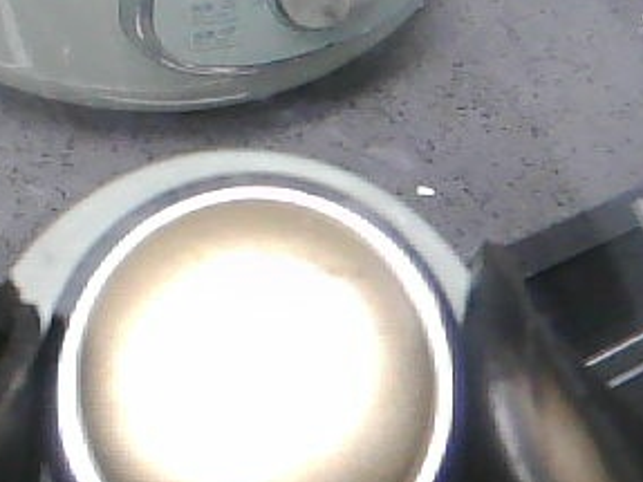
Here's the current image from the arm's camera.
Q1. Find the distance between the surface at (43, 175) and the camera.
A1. 38.8 cm.

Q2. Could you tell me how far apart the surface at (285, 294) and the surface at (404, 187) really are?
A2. 28.5 cm.

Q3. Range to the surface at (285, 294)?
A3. 11.5 cm.

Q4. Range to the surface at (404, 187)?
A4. 39.7 cm.

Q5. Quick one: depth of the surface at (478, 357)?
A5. 11.3 cm.

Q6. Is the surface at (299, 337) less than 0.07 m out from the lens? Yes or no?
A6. No.

